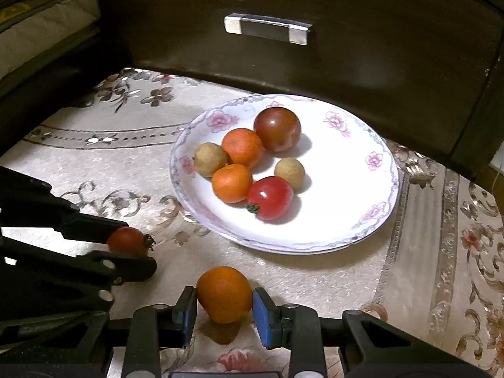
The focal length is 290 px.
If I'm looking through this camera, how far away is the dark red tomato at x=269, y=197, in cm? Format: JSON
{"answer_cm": 19}

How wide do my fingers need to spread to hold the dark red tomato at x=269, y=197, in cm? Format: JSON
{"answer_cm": 3}

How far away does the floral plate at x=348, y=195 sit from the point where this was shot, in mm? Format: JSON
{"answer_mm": 213}

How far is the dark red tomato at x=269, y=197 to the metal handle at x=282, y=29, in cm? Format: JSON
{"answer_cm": 17}

